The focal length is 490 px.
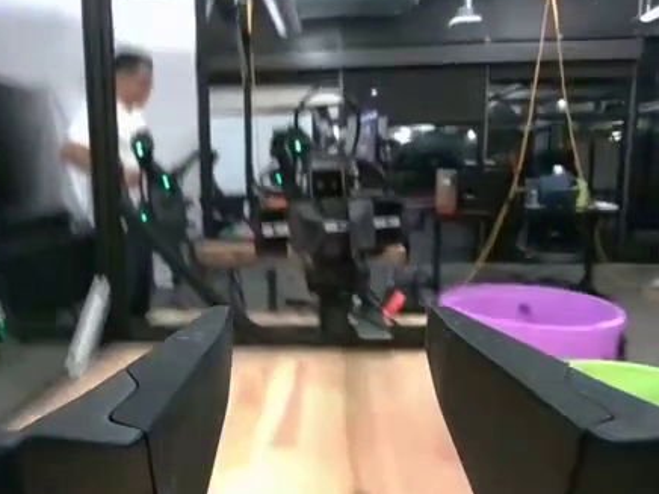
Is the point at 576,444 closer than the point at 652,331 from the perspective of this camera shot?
Yes

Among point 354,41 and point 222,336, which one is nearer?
point 222,336

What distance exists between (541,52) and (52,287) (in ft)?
11.03

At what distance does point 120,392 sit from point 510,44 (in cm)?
367.3

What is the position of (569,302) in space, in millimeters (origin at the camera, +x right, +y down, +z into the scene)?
(272, 64, 579)

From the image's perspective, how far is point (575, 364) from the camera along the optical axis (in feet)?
1.38

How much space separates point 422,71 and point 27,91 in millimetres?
2505

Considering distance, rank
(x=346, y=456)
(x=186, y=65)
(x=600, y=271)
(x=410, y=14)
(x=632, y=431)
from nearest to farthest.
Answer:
(x=632, y=431) → (x=346, y=456) → (x=186, y=65) → (x=410, y=14) → (x=600, y=271)

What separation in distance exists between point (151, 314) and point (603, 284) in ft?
11.07

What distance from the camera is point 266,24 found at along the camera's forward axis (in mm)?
3207

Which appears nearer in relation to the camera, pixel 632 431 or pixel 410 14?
pixel 632 431

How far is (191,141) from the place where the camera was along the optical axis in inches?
118.85

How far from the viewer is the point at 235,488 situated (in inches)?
16.62

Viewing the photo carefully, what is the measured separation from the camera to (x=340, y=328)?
78.7 cm

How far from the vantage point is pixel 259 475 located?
443 mm

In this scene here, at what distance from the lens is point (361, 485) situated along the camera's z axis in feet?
1.42

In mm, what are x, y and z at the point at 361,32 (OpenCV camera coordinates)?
(206, -1398, 3236)

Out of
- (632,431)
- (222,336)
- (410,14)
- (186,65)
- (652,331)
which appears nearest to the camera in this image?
(632,431)

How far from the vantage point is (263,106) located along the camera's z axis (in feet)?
10.64

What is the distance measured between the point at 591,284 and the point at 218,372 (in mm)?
3676

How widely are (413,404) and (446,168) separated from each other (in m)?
2.95

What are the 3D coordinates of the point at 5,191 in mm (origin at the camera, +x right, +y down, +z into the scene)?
(-2013, -347, 2909)

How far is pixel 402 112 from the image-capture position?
3327 millimetres
